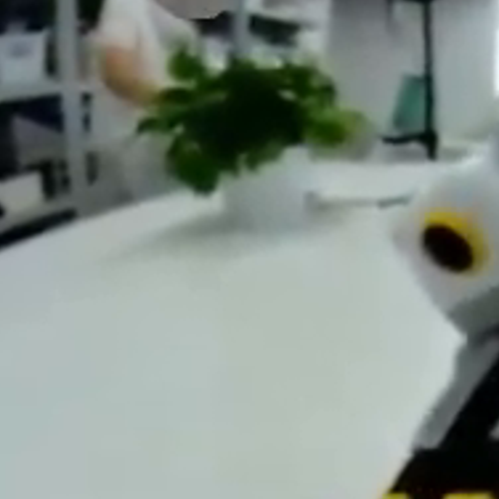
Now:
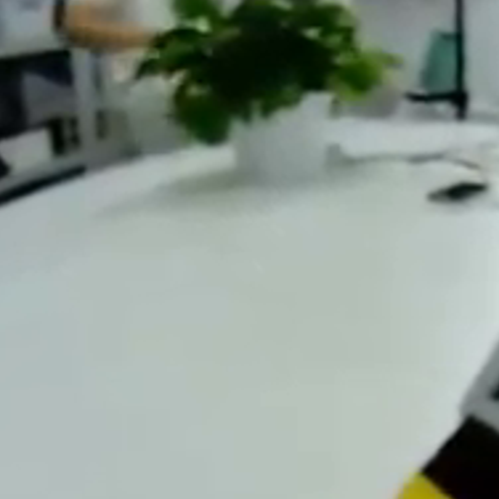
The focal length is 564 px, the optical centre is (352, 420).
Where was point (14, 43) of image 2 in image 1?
[8, 89]
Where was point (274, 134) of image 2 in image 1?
[259, 184]
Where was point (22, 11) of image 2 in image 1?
[15, 58]
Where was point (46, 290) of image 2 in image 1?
[75, 319]
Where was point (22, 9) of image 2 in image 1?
[15, 55]
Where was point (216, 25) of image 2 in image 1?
[204, 85]
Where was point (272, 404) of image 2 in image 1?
[268, 393]
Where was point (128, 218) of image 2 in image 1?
[134, 260]
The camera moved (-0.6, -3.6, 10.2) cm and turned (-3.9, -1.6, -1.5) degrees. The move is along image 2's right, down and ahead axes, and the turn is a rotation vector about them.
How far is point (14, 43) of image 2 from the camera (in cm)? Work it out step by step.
Match in image 1: (8, 89)
Lens distortion: too large to triangulate
Depth by eye ≈ 152.2 cm
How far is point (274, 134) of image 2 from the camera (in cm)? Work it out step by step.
Match in image 1: (259, 184)
Lens distortion: too large to triangulate
Depth by eye ≈ 70.0 cm
